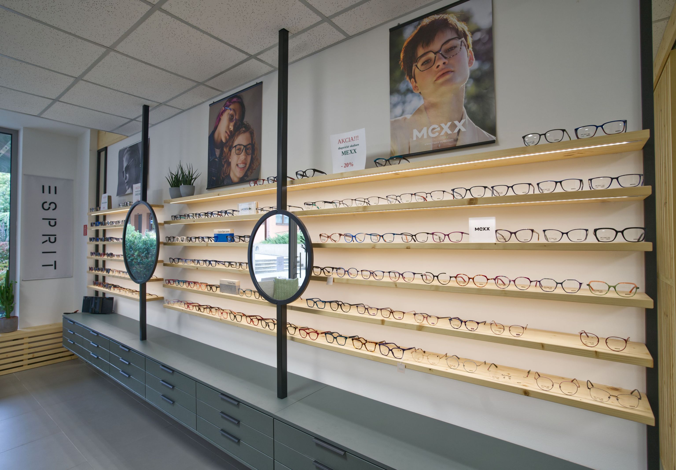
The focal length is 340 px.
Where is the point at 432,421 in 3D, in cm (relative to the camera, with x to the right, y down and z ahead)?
(59, 117, 212)

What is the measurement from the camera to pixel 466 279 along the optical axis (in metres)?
2.07

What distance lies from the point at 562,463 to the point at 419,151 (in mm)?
1919

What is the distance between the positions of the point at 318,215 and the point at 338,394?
53.0 inches

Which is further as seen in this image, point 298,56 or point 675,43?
point 298,56

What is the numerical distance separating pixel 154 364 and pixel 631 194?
3.80 meters

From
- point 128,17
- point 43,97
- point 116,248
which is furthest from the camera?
point 116,248

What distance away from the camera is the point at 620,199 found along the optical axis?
1.57 meters

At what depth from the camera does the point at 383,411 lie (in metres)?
2.25

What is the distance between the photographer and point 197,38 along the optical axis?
8.79ft

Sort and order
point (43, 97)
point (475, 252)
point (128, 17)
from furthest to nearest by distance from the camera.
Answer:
point (43, 97), point (128, 17), point (475, 252)

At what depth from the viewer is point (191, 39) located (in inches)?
106

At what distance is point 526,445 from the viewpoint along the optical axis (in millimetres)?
1863

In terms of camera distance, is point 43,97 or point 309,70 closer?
point 309,70

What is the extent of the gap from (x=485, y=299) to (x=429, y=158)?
98cm

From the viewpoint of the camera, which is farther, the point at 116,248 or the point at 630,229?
the point at 116,248

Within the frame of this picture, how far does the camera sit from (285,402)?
2.36 metres

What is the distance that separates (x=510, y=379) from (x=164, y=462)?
9.21 feet

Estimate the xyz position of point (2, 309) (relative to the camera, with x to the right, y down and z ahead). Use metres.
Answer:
(-5.06, 1.13, 5.09)

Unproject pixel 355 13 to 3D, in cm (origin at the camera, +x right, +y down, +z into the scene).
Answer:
(12, -156, 238)

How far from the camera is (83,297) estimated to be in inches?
215

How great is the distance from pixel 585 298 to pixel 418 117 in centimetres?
145

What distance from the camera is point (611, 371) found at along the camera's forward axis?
168 cm
